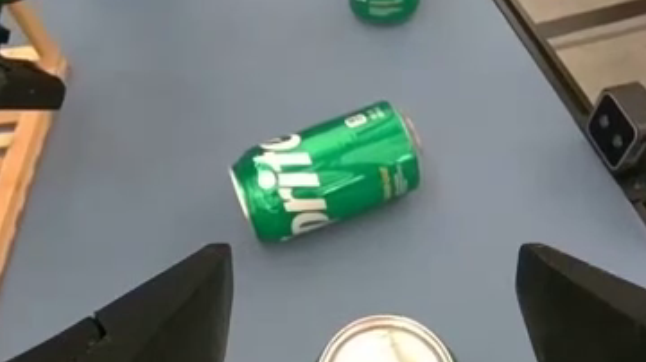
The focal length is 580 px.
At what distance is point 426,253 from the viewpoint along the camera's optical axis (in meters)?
0.400

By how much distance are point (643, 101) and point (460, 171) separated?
0.431 ft

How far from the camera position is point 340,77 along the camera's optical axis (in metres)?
0.509

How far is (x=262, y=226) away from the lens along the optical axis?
1.230ft

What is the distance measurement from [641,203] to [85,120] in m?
0.448

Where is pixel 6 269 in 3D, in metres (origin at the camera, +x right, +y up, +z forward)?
(-0.230, -0.064, 0.420)

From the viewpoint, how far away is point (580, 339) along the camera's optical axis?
85 millimetres

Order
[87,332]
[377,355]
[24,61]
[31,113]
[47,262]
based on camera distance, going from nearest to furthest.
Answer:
[87,332] → [377,355] → [24,61] → [47,262] → [31,113]

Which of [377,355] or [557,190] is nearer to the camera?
[377,355]

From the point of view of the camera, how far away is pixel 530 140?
0.451m

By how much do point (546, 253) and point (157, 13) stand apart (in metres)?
0.562

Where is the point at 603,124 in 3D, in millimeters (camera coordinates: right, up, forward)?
(199, 40, 411)

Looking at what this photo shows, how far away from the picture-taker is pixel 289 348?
0.367 m

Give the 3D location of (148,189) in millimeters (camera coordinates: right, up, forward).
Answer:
(-137, -6, 454)

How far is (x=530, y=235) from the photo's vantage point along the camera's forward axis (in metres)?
0.401

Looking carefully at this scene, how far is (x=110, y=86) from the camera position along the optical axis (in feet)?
1.733

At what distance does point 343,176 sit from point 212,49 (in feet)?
0.800

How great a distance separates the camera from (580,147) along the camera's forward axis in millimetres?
443

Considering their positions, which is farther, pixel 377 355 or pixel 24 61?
pixel 24 61

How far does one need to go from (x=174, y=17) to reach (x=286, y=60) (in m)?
0.140

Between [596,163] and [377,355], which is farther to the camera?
[596,163]

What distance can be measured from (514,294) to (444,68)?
8.47 inches

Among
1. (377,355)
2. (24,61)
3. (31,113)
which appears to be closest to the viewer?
(377,355)
